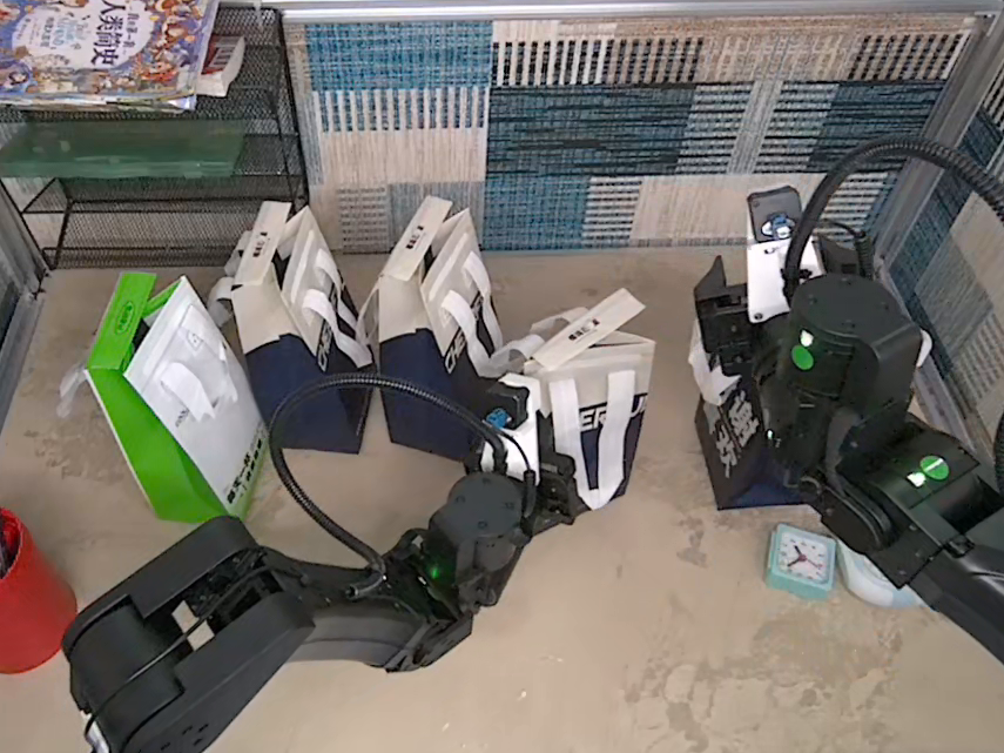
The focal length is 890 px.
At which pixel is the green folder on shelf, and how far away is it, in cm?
(49, 148), 100.2 cm
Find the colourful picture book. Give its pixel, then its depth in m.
(71, 31), 0.817 m
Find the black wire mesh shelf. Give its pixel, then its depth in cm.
(87, 222), 121.6 cm
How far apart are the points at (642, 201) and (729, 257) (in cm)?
15.4
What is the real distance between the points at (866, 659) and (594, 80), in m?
0.70
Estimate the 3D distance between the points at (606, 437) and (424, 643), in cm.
27.5
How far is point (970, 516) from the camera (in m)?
0.49
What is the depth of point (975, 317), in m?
1.08
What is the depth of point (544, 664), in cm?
88.0
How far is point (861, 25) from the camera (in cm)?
101.7
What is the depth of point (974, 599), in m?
0.48
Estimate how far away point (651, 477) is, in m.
1.02
